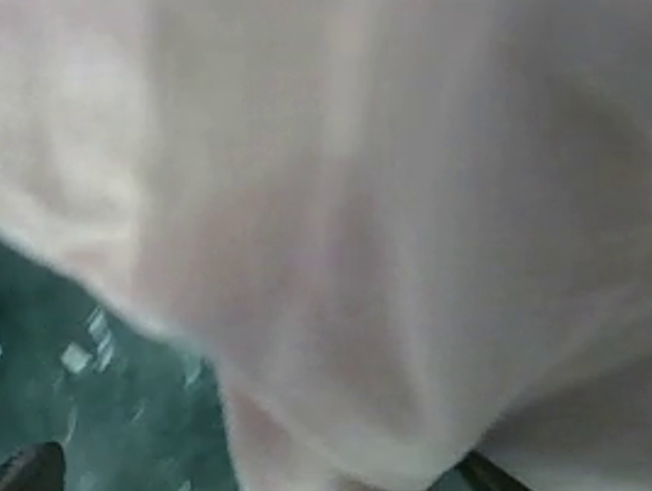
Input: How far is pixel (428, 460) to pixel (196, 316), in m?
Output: Pixel (428, 460) and pixel (196, 316) sit about 0.041 m from each other.
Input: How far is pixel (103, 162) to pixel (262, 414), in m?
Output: Pixel (103, 162) and pixel (262, 414) sit about 0.046 m from each other.
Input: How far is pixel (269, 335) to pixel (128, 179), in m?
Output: Pixel (269, 335) and pixel (128, 179) sit about 0.031 m from each other.
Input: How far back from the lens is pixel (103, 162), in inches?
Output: Pixel (103, 162) is at a depth of 5.5 in.
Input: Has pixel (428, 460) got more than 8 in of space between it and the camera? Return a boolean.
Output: False
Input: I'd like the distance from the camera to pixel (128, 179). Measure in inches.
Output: Relative to the camera, pixel (128, 179) sits at a depth of 5.4 in.
